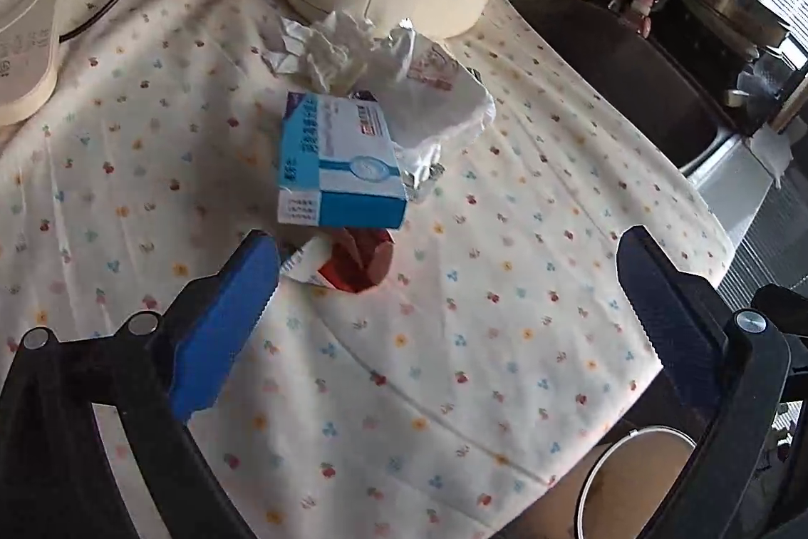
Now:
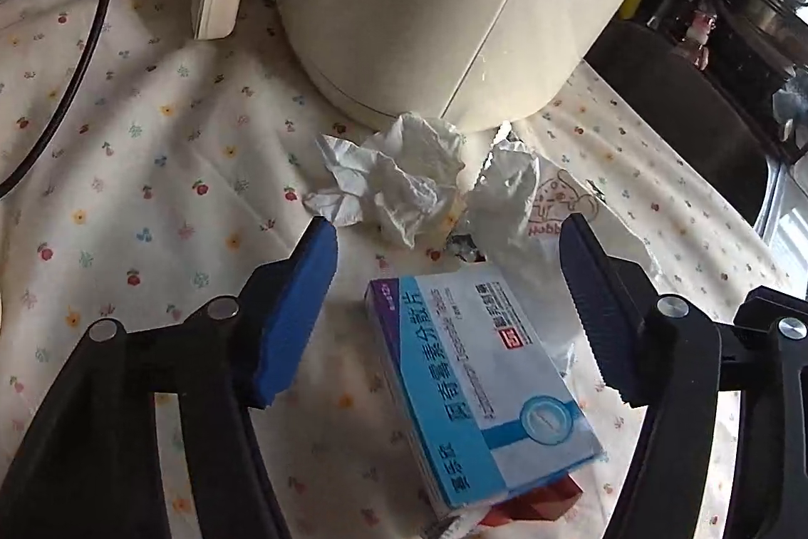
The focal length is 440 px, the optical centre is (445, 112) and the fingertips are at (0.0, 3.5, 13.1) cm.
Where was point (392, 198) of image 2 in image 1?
[318, 57]
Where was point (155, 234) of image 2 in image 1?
[164, 64]
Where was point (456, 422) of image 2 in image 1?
[305, 152]
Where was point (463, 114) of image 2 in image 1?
[381, 17]
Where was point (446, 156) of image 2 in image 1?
[360, 37]
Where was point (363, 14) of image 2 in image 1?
out of view
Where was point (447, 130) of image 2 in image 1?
[364, 21]
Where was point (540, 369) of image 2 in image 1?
[380, 147]
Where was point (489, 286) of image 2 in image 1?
[367, 107]
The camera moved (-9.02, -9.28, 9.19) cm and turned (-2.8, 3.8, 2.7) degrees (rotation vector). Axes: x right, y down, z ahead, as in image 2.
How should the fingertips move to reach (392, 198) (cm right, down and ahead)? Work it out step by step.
Match in image 1: (318, 57)
Lens distortion: small
With the camera's turn undone = (318, 57) rotated by (2.8, -3.8, -2.7) degrees = (282, 40)
Parallax in y = 40 - 198 = -158 px
Pixels from centre = 40 - 112 = -72 px
Depth = (focal length * move down - pixels from centre * move ahead) / parallax = (440 * (-9.28) - (-72) * 9.19) / (-158) = (-4083.2 - (-661.68)) / (-158) = -3421.52 / (-158) = 21.7 cm
Right of the camera = (x - centre x) * depth / focal length = (392 - 445) * 21.7 / 440 = -2.6 cm
Down from the camera = (y - centre y) * depth / focal length = (198 - 112) * 21.7 / 440 = 4.2 cm
From the fingertips = (right, down, depth) - fingertips = (-2.6, 4.2, 21.7) - (0.0, 3.5, 13.1) = (-2.6, 0.7, 8.6) cm
Is that point where the fingertips would close? no
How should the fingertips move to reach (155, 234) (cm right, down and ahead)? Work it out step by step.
Match in image 1: (164, 64)
Lens distortion: too large to triangulate
Depth ~ 16.3 cm
Right of the camera ~ -13.2 cm
Down from the camera ~ 5.6 cm
From the fingertips = (right, down, depth) - fingertips = (-13.2, 5.6, 16.3) - (0.0, 3.5, 13.1) = (-13.2, 2.1, 3.2) cm
Is that point where the fingertips would close? no
